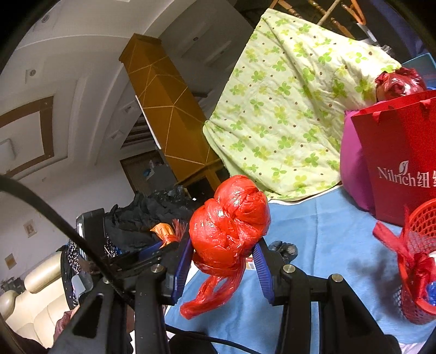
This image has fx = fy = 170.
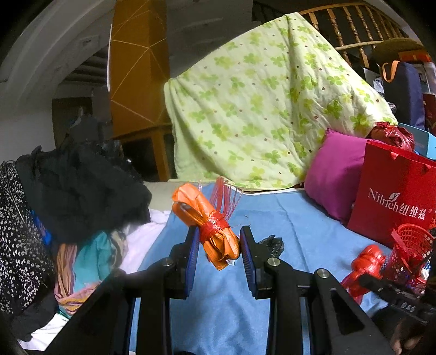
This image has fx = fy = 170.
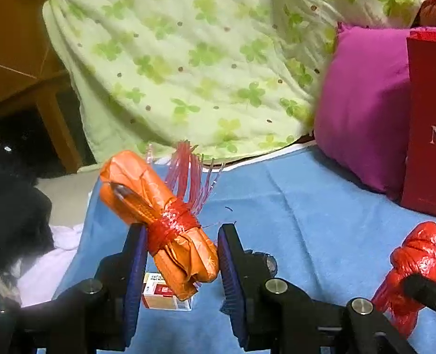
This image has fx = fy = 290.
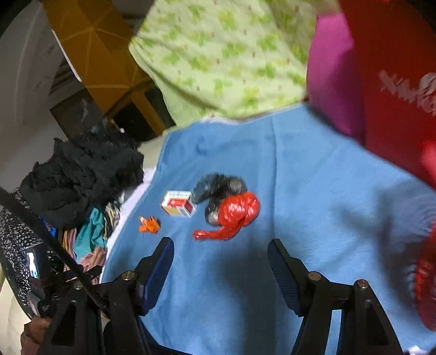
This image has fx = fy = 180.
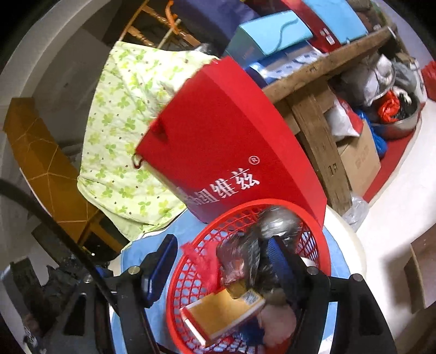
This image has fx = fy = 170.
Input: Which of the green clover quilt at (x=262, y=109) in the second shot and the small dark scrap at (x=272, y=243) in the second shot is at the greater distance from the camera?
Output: the green clover quilt
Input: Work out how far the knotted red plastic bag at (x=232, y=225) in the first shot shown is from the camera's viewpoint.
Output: 10.4 cm
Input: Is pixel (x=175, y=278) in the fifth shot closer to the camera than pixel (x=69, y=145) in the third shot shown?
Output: yes
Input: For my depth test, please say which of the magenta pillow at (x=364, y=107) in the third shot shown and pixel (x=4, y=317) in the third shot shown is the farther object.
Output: the magenta pillow at (x=364, y=107) in the third shot shown
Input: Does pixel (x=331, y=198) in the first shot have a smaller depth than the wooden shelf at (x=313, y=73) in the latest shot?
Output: no
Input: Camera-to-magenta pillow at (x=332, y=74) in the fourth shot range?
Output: 30.7 cm
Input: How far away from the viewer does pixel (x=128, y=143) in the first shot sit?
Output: 392.3 cm
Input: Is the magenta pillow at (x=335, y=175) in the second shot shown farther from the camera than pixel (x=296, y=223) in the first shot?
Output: no
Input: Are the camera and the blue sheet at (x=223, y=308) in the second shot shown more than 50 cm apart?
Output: no
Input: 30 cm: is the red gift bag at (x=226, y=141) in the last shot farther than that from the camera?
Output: no
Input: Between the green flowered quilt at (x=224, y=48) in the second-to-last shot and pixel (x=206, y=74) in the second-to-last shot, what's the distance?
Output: 18.9 cm
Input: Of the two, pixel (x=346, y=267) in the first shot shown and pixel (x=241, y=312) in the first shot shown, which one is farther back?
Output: pixel (x=241, y=312) in the first shot shown
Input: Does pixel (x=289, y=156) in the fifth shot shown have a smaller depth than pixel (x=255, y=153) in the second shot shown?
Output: yes
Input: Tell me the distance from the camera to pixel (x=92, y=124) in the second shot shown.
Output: 304.0 cm
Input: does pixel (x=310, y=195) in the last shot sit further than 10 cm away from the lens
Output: yes
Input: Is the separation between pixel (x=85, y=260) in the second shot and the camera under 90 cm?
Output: yes
